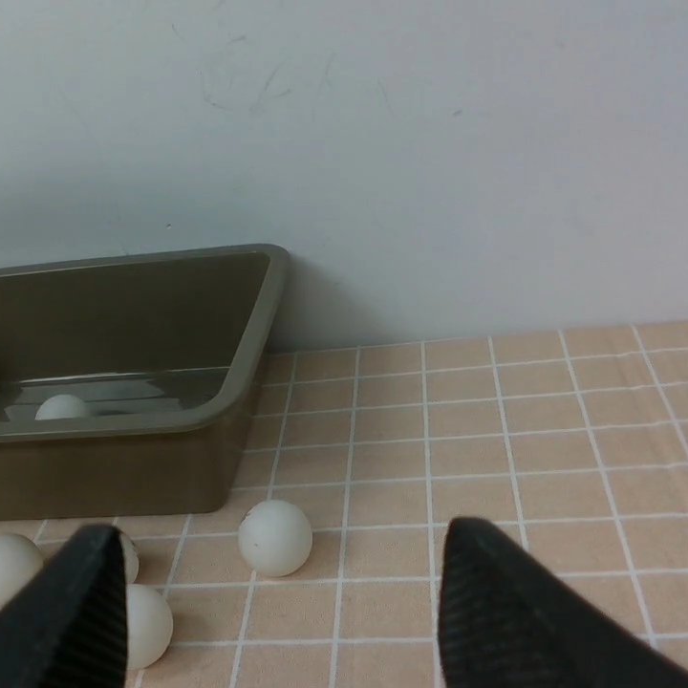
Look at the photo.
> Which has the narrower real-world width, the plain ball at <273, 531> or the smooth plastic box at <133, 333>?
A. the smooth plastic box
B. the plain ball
B.
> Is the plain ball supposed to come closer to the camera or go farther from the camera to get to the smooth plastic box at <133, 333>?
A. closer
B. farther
B.
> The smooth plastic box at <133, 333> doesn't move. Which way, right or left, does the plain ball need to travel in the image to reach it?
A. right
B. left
B.
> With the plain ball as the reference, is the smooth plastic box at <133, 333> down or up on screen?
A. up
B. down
A.
